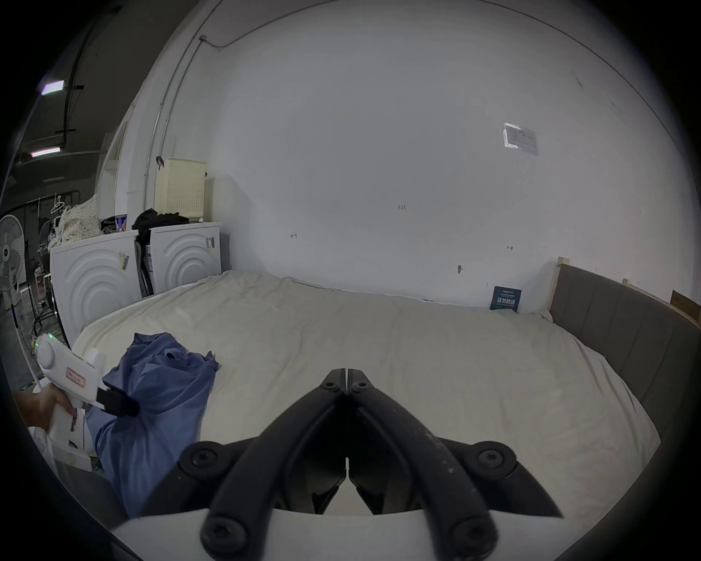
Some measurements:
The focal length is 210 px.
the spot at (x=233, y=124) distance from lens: 120.6 cm.
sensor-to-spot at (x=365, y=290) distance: 118.2 cm.
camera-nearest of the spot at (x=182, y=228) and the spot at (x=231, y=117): The spot at (x=182, y=228).
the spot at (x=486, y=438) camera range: 25.7 cm.
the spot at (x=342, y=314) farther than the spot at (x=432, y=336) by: 15.0 cm.
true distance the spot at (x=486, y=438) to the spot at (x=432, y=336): 40.2 cm.
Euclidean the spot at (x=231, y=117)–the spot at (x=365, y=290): 179.8 cm.
